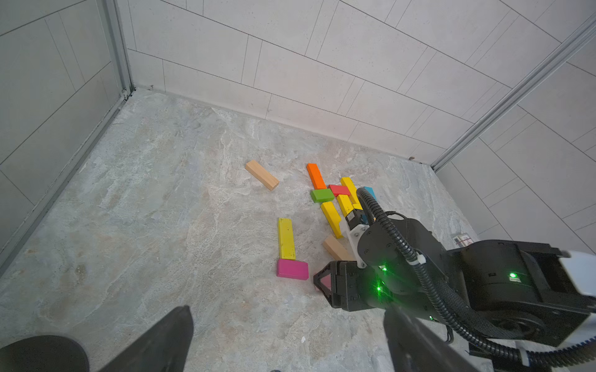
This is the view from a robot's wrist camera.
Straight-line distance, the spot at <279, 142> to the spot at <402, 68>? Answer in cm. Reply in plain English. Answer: Straight-line distance, the spot at <279, 142> to the spot at <402, 68>: 41.3 centimeters.
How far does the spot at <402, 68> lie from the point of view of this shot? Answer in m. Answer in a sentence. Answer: The distance from the camera to the spot at <402, 68> is 0.605 meters.
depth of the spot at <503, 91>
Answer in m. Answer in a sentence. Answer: From the viewpoint of this photo, the spot at <503, 91> is 0.681 meters away.
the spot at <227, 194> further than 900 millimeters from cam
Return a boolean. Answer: False
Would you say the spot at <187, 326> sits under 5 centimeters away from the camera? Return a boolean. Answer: False
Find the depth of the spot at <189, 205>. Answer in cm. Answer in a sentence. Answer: From where the picture was taken, the spot at <189, 205> is about 39.9 centimeters away.
